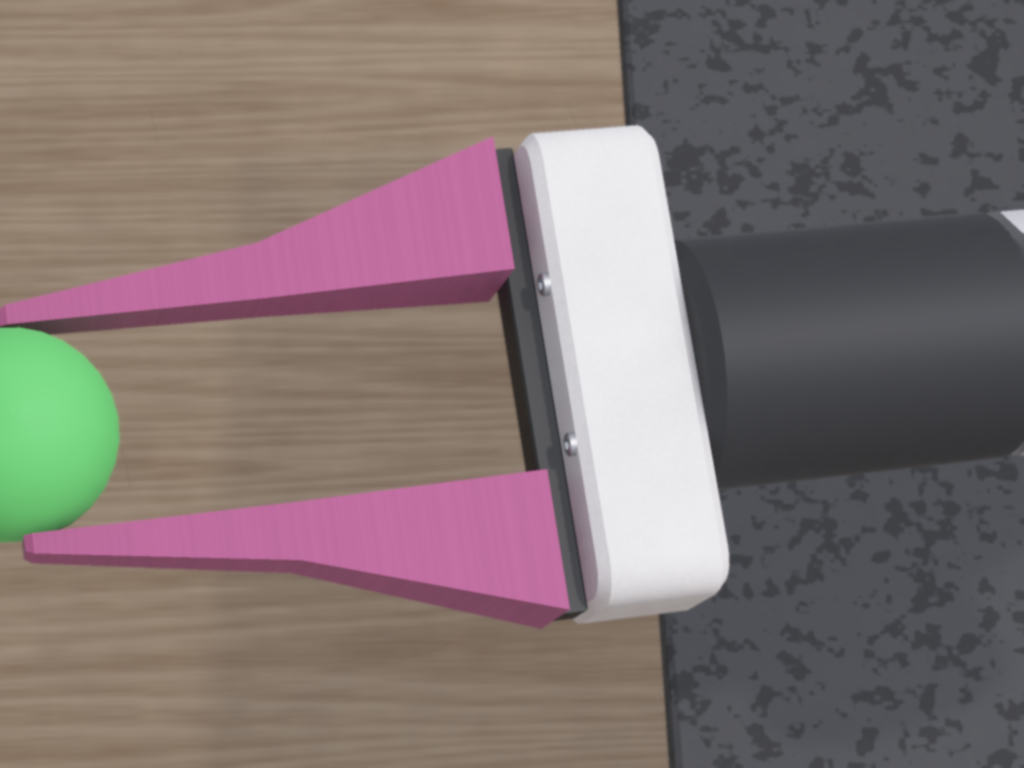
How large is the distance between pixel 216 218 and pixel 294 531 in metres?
1.215

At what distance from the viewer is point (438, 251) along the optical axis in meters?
0.533

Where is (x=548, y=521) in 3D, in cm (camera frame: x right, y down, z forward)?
(0.7, 2.8, 52.2)

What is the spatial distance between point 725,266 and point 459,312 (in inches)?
44.64

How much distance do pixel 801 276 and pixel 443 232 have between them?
0.075 m

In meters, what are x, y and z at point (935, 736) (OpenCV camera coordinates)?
(0.128, 0.106, 0.780)

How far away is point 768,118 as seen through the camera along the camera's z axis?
930mm

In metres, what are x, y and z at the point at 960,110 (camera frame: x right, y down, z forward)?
(0.162, -0.099, 0.933)

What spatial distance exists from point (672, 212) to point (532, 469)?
380 mm

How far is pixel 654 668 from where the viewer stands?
150.6 centimetres

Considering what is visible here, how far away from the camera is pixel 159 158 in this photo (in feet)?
5.722

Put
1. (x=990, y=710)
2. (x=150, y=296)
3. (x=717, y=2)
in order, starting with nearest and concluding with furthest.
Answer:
(x=150, y=296), (x=990, y=710), (x=717, y=2)

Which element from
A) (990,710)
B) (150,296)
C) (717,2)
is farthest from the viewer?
(717,2)

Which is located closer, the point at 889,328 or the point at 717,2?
the point at 889,328

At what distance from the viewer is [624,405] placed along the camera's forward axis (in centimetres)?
52.5

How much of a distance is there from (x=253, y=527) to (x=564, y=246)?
0.282 feet

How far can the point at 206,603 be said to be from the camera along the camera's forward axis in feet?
5.030

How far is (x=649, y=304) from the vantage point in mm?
532

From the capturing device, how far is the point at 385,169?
1738mm

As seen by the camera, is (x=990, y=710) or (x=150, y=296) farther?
(x=990, y=710)

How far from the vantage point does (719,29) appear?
0.957m

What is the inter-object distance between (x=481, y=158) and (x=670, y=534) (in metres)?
0.088

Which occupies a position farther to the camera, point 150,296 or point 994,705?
point 994,705
